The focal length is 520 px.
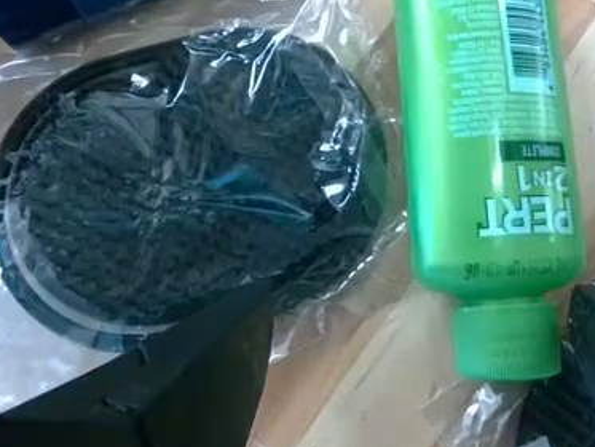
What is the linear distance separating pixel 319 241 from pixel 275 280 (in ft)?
0.04

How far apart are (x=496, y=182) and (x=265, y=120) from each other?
0.183ft

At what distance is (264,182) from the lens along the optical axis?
4.80 inches

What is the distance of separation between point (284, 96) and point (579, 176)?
7.6 centimetres

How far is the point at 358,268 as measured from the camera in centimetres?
12.5

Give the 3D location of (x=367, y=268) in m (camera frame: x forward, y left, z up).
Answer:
(0.124, -0.017, -0.011)

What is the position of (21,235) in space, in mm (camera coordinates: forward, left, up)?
(129, 63, -3)

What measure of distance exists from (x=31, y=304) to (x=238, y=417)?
0.210ft

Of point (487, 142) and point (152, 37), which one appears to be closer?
point (487, 142)

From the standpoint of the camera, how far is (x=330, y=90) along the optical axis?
125mm

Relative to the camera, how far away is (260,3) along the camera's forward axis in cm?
13.6

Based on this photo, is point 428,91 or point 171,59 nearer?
point 428,91

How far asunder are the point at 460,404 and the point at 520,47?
0.08m

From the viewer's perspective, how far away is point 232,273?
0.12 m

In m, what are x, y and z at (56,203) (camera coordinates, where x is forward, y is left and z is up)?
(0.128, 0.055, 0.005)

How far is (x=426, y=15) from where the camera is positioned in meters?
0.11

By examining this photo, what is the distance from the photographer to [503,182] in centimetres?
9.9

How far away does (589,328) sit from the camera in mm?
89

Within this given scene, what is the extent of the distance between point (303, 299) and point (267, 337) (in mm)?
20

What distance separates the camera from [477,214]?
0.325 feet

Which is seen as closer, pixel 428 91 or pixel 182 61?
pixel 428 91
